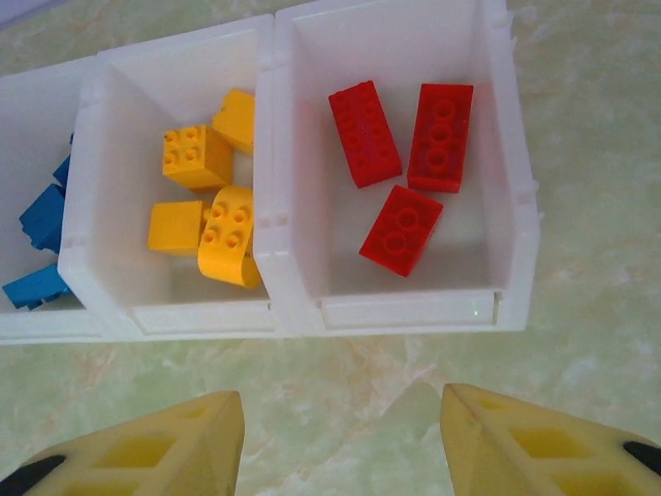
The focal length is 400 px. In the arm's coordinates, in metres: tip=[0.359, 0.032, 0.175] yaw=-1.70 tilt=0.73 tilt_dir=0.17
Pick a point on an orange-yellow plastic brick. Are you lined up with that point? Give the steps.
Orange-yellow plastic brick: at (196, 152)
Where the gripper would land if it went straight down: (408, 372)
Offset right in the picture ≈ -0.122 m
Offset up in the picture ≈ 0.141 m
Picture right, in the arm's axes = (cos(yaw), sin(yaw)) = (cos(-1.70), sin(-1.70)) = (-0.129, -0.992)
Picture up, in the arm's axes = (-sin(yaw), cos(yaw)) = (0.992, -0.129)
Move = offset right × picture right + offset up × picture up = -0.122 × (-0.129, -0.992) + 0.141 × (0.992, -0.129) = (0.156, 0.103) m
Target = tip + move = (0.359, 0.032) + (0.156, 0.103) = (0.515, 0.135) m
Length of the move = √(0.156² + 0.103²) = 0.187 m
Lined up (within 0.02 m)? 0.187 ≥ 0.02, so no
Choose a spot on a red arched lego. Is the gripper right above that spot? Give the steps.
Red arched lego: at (444, 105)
Where the gripper would land if it went straight down: (408, 372)
Offset right in the picture ≈ 0.036 m
Offset up in the picture ≈ 0.158 m
Picture right, in the arm's axes = (cos(yaw), sin(yaw)) = (cos(-1.70), sin(-1.70)) = (-0.129, -0.992)
Picture up, in the arm's axes = (-sin(yaw), cos(yaw)) = (0.992, -0.129)
Move = offset right × picture right + offset up × picture up = 0.036 × (-0.129, -0.992) + 0.158 × (0.992, -0.129) = (0.152, -0.056) m
Target = tip + move = (0.359, 0.032) + (0.152, -0.056) = (0.511, -0.024) m
Length of the move = √(0.152² + (-0.056)²) = 0.162 m
Lined up (within 0.02 m)? 0.162 ≥ 0.02, so no
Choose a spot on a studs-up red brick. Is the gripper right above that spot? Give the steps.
Studs-up red brick: at (373, 157)
Where the gripper would land if it went straight down: (408, 372)
Offset right in the picture ≈ -0.010 m
Offset up in the picture ≈ 0.131 m
Picture right, in the arm's axes = (cos(yaw), sin(yaw)) = (cos(-1.70), sin(-1.70)) = (-0.129, -0.992)
Picture up, in the arm's axes = (-sin(yaw), cos(yaw)) = (0.992, -0.129)
Move = offset right × picture right + offset up × picture up = -0.010 × (-0.129, -0.992) + 0.131 × (0.992, -0.129) = (0.131, -0.007) m
Target = tip + move = (0.359, 0.032) + (0.131, -0.007) = (0.490, 0.025) m
Length of the move = √(0.131² + (-0.007)²) = 0.131 m
Lined up (within 0.02 m)? 0.131 ≥ 0.02, so no
